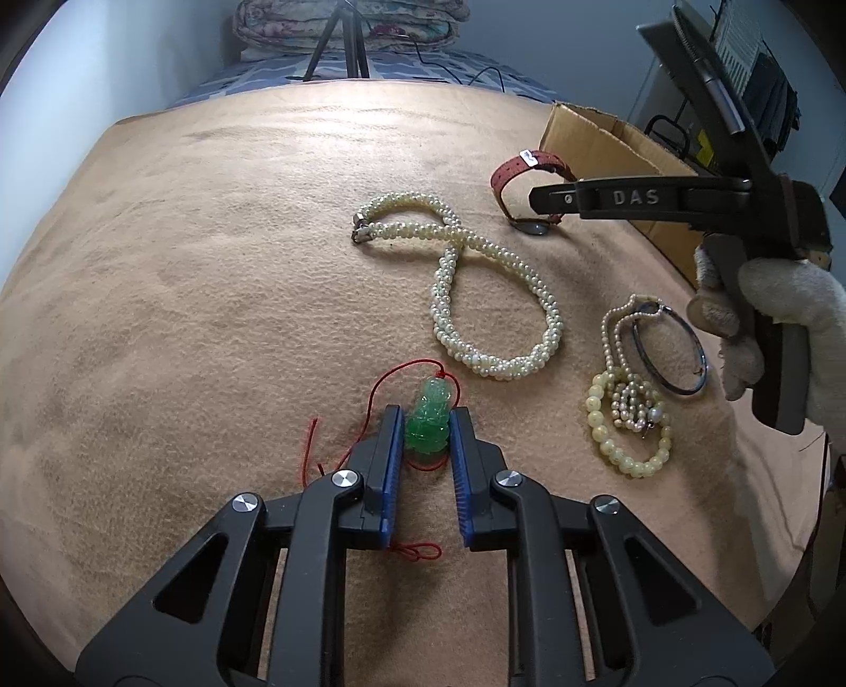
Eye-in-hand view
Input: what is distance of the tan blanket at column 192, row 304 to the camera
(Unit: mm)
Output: 137 millimeters.
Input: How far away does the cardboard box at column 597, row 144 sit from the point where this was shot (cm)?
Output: 23.3 centimeters.
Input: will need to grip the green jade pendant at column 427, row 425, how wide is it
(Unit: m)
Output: 0.014 meters.
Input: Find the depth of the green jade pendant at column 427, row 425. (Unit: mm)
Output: 111 millimeters.
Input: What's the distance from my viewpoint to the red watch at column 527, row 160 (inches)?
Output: 6.9 inches.
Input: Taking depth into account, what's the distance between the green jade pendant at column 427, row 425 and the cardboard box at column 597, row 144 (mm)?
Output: 288 millimeters.
